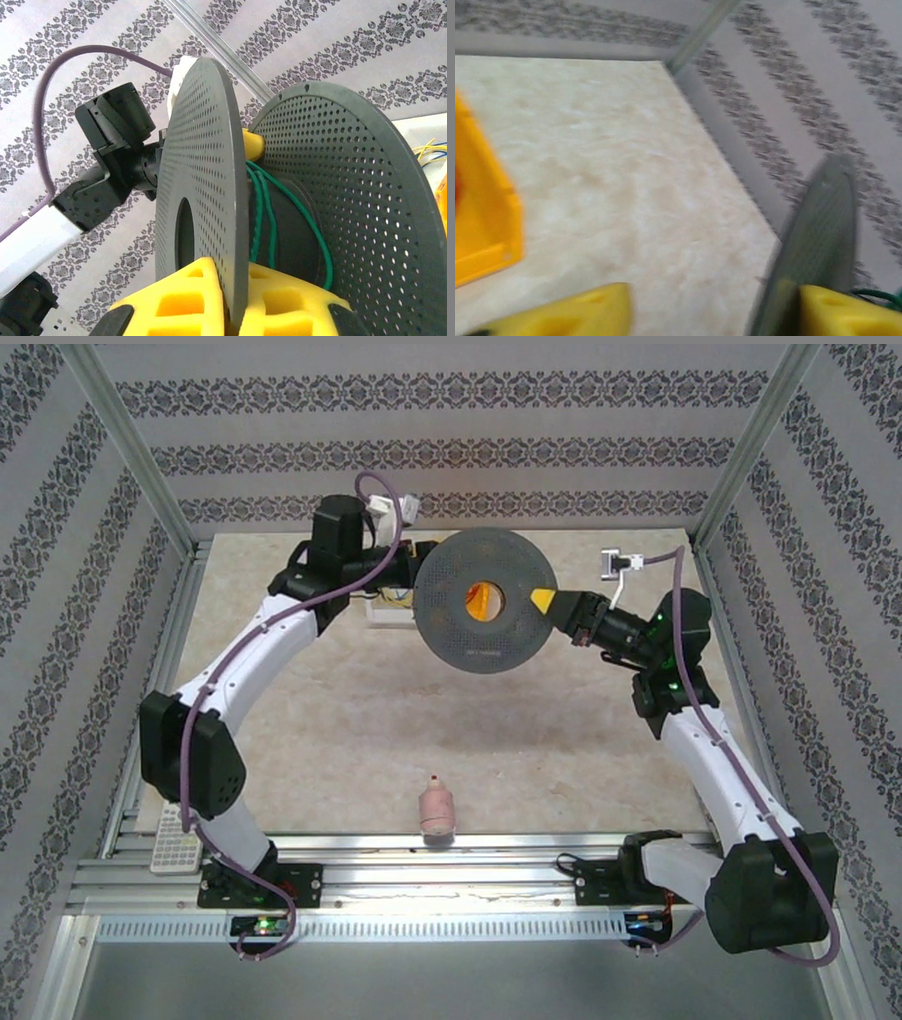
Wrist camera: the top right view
**How far forward must the end effector still travel before its fingertips come level with the orange bin near (479, 222)?**
Roughly 21.2 cm ahead of the tips.

**Does the orange bin near (479, 222) appear on the right-hand side relative to the gripper? Reply YES or NO.**
NO

